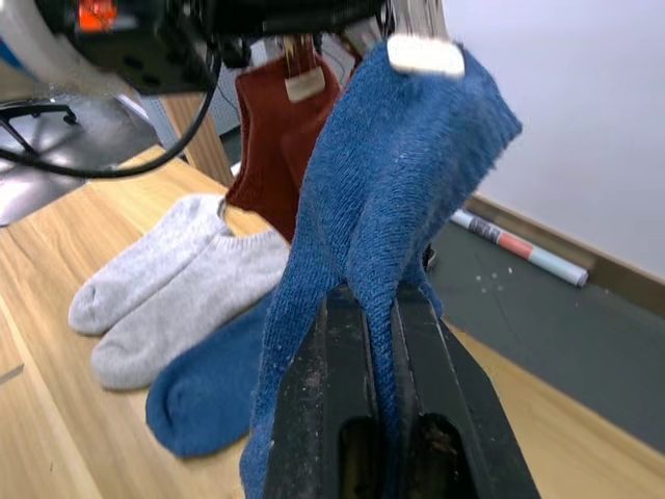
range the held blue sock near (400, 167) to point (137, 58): 12.0 centimetres
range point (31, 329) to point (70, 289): 4.8 centimetres
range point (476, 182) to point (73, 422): 34.8 centimetres
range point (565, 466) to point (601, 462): 2.1 centimetres
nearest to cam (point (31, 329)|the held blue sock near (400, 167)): The held blue sock near (400, 167)
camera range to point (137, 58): 15.2 centimetres
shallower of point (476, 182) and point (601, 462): Point (476, 182)
